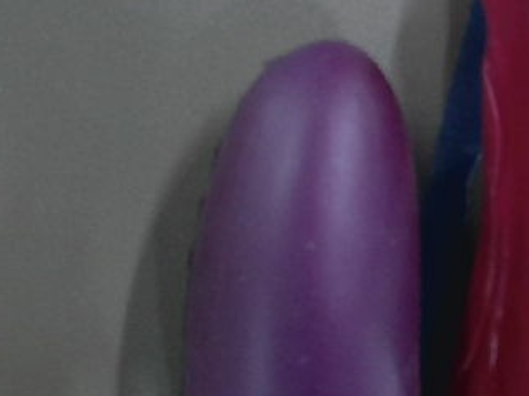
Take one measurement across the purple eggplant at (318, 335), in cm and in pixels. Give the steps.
True span ~ 3.9 cm
Opposite edges: (187, 342), (416, 331)
Span in the image = sqrt((416 - 187)**2 + (342 - 331)**2) = 229 px
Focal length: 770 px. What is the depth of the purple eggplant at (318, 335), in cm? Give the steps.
Depth = focal length * true span / span in the image = 770 * 3.9 / 229 = 13.1 cm
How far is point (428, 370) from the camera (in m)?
0.160
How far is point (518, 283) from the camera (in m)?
0.138
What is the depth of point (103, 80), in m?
0.142
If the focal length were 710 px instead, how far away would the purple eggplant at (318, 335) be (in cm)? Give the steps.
Depth = focal length * true span / span in the image = 710 * 3.9 / 229 = 12.1 cm
